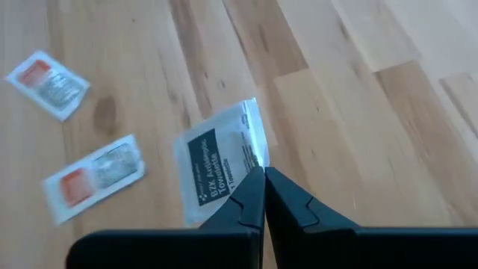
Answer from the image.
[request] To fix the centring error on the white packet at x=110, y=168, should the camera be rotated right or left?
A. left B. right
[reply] A
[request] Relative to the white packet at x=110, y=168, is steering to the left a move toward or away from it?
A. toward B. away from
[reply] A
